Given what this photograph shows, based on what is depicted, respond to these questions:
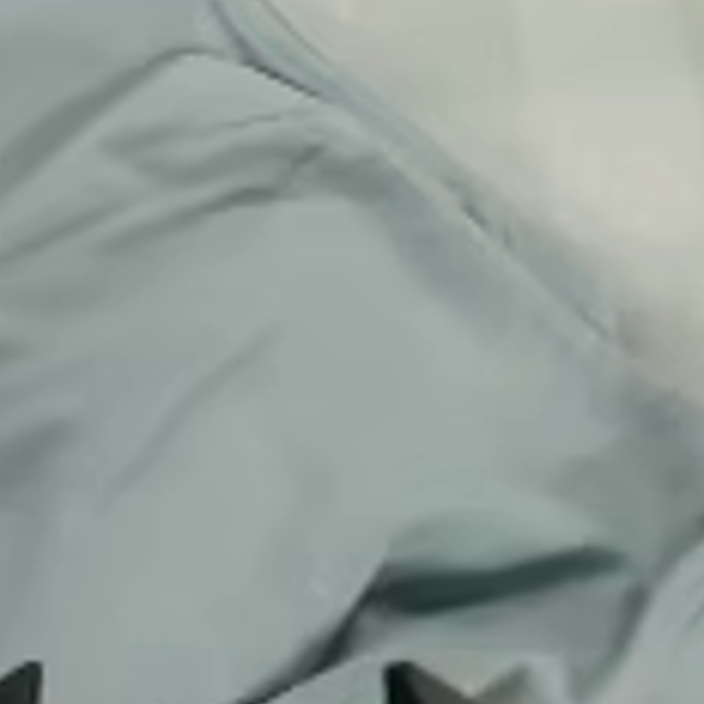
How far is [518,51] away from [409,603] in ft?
0.50

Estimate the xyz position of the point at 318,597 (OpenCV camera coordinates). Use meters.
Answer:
(-0.008, 0.057, 0.323)

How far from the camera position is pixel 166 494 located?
324 mm

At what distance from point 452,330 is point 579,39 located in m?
0.09

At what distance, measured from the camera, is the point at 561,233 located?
1.215 ft

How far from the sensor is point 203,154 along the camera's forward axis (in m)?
0.35

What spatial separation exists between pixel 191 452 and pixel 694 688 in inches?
5.20

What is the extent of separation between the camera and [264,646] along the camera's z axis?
0.32 meters

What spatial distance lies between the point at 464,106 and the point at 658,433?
9.9cm

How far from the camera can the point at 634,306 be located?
36.9cm

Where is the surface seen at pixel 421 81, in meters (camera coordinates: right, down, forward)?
(0.018, -0.071, 0.376)

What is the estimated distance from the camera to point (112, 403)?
326 mm

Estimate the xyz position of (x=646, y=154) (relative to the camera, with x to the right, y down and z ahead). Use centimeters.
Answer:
(7.7, -5.2, 38.4)

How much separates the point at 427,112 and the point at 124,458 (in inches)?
4.91

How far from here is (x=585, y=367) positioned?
1.165ft

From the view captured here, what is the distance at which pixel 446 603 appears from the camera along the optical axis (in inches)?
13.31

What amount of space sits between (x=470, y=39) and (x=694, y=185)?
0.233 feet

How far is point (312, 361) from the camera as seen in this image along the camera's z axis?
13.53 inches
